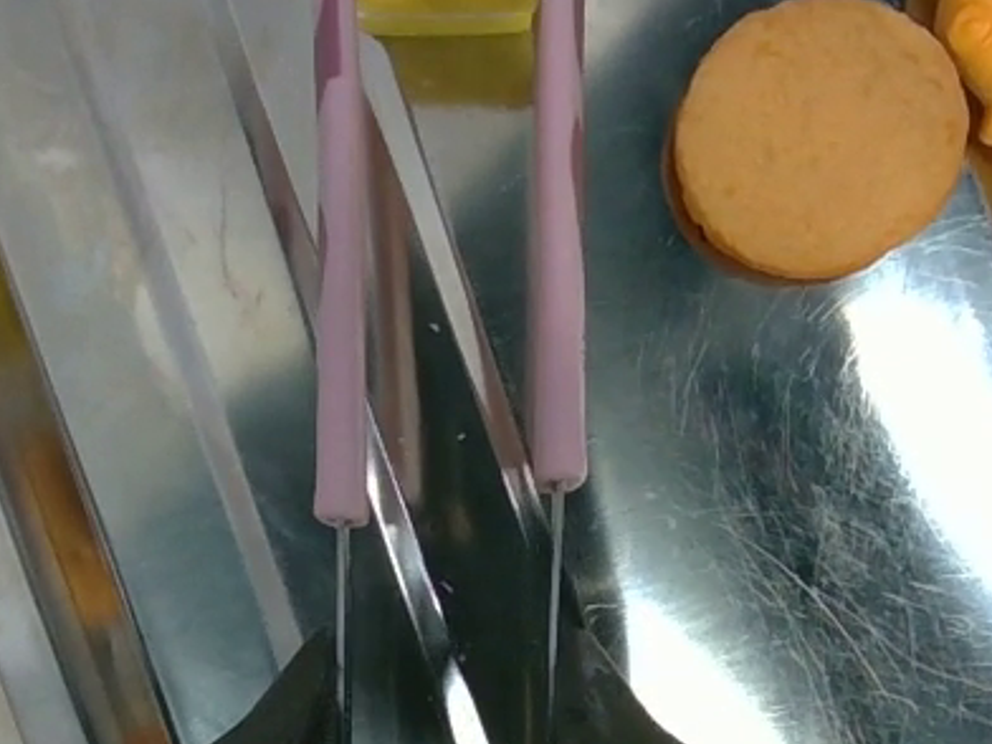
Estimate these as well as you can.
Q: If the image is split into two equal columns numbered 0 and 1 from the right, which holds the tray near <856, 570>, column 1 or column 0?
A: Column 0.
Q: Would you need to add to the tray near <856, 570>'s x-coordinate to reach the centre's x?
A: No.
